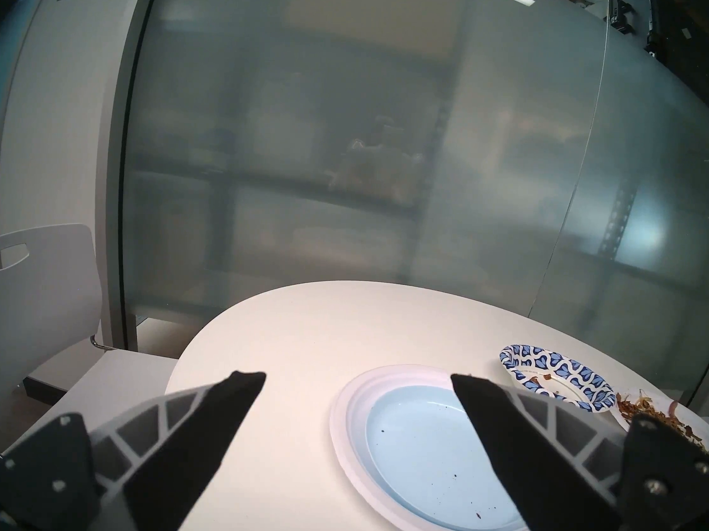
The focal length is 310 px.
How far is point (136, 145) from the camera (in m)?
0.778
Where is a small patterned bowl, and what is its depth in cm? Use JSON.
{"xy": [548, 373], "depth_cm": 51.0}
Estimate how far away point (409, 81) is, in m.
0.772
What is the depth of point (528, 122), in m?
0.817
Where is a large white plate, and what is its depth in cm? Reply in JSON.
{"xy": [410, 451], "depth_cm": 29.6}
